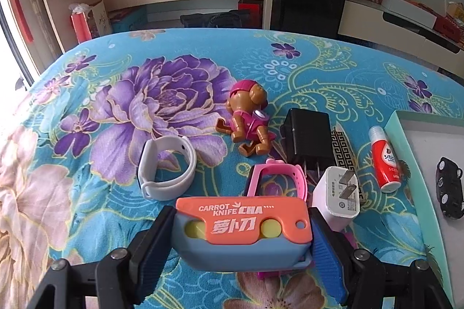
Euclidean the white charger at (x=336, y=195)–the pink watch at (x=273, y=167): 61 millimetres
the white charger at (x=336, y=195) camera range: 143 millimetres
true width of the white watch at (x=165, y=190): 45 millimetres
